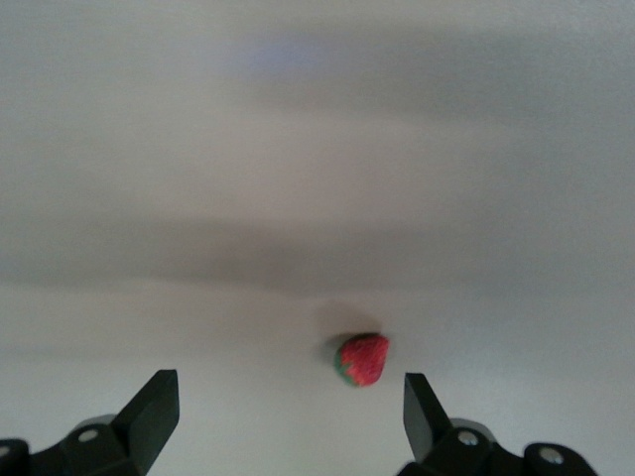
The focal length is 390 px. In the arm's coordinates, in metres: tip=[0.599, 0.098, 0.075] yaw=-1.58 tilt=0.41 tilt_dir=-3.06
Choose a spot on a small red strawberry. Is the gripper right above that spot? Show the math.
Small red strawberry: at (360, 357)
Going straight down, the gripper lands at: (294, 274)
Offset right in the image ≈ 0.040 m
Offset up in the image ≈ -0.055 m
Image right, in the arm's axes = (cos(yaw), sin(yaw)) = (cos(-1.58), sin(-1.58)) = (-0.009, -1.000)
Image up, in the arm's axes = (-sin(yaw), cos(yaw)) = (1.000, -0.009)
Move = offset right * image right + offset up * image up = 0.040 * (-0.009, -1.000) + (-0.055) * (1.000, -0.009) = (-0.055, -0.040) m
Goal = tip + move = (0.599, 0.098) + (-0.055, -0.040) = (0.544, 0.058) m
Length of the move = sqrt((-0.055)^2 + (-0.040)^2) = 0.068 m
Lined up (within 0.02 m)? 0.068 >= 0.02, so no
